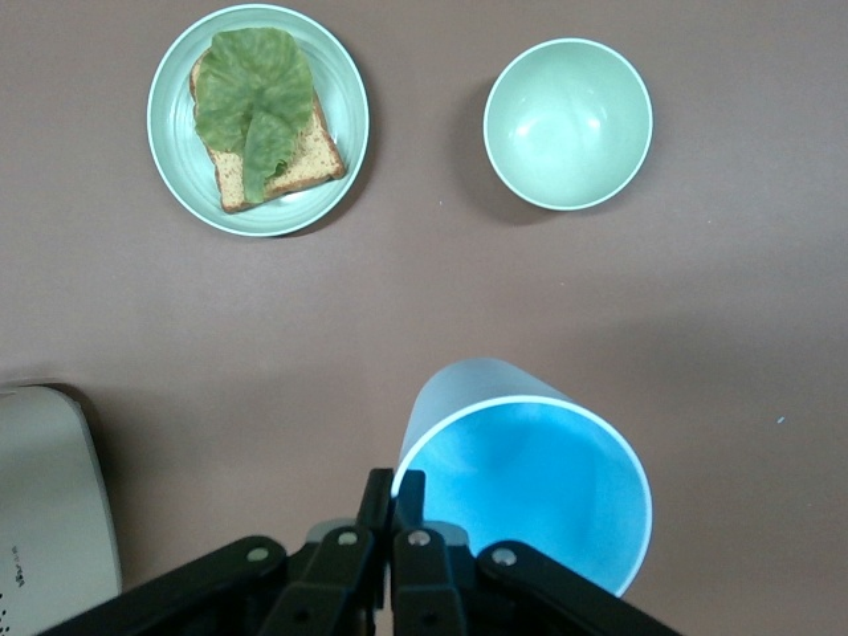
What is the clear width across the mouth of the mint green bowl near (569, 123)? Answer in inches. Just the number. 4.9
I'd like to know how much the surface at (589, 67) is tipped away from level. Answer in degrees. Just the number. 62
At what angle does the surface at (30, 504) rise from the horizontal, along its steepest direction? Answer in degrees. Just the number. 90
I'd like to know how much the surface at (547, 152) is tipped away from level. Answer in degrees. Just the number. 2
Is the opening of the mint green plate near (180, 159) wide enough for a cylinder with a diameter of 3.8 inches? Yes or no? Yes
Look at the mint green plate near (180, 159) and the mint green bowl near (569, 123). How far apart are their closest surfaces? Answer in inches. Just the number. 3.9
